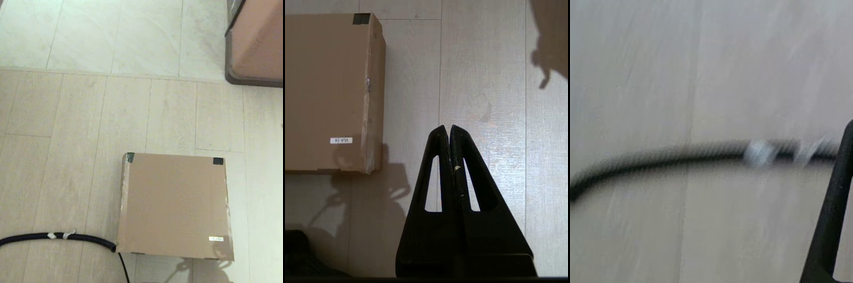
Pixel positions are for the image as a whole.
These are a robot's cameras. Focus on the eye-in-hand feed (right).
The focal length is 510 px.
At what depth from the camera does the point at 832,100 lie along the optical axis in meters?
0.593

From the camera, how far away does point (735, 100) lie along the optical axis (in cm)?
61.3

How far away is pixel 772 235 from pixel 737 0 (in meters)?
0.279

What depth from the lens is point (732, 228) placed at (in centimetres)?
61.6

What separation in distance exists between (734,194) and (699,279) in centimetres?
10.8

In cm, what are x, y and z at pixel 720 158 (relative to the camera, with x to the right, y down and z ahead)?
(1.2, 2.1, 61.4)

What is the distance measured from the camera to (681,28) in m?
0.621

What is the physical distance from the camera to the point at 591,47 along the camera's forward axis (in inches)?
25.14

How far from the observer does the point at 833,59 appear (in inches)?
23.29

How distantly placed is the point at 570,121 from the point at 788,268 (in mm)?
304

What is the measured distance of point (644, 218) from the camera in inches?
24.91

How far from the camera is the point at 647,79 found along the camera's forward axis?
2.065 feet

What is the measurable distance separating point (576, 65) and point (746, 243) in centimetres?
28.4

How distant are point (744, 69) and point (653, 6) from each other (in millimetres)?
126

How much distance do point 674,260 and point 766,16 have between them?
30.6 centimetres

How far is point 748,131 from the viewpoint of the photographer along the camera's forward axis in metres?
0.610

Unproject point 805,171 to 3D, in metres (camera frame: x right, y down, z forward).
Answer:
(0.111, 0.035, 0.599)

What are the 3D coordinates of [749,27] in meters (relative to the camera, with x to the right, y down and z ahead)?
(0.045, -0.133, 0.608)
